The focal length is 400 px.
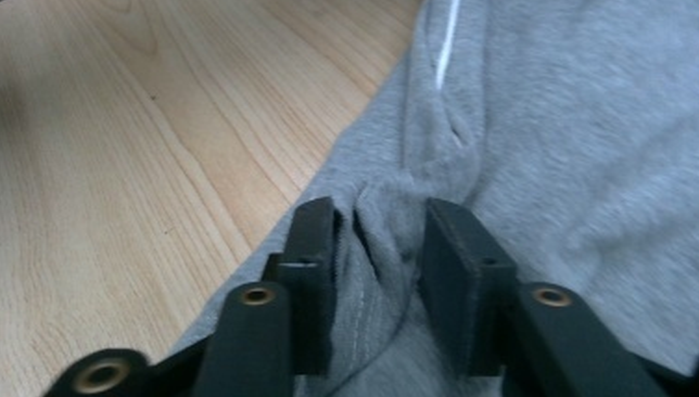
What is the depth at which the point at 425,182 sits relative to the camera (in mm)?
109

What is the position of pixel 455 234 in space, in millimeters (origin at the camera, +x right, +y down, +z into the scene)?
(21, 7, 82)

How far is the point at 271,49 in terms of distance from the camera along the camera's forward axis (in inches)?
6.85

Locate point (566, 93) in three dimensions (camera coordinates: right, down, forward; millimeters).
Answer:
(61, -29, 113)

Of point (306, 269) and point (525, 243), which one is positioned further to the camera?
point (525, 243)

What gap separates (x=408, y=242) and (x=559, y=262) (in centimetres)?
3.4

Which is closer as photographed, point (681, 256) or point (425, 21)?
point (681, 256)

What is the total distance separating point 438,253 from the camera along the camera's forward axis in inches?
3.36

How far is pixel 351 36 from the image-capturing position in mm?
174

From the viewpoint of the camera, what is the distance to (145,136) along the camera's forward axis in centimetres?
15.4

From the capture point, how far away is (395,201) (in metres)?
0.107

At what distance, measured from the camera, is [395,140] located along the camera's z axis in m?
0.129

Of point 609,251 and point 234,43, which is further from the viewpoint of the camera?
point 234,43

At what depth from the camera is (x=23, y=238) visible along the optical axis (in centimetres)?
13.5

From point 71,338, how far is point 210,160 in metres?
0.070

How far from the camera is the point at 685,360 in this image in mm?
82

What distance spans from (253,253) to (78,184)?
7.6 centimetres

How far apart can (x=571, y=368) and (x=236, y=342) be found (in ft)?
0.149

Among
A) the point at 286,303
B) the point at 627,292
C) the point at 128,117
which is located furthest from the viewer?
the point at 128,117

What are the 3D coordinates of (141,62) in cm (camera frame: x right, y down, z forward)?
(-9.2, -6.0, 17.7)

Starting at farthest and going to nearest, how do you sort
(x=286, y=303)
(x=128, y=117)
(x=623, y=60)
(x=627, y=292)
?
1. (x=128, y=117)
2. (x=623, y=60)
3. (x=627, y=292)
4. (x=286, y=303)

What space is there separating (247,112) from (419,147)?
7.2cm

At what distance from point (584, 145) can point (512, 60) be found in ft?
0.151
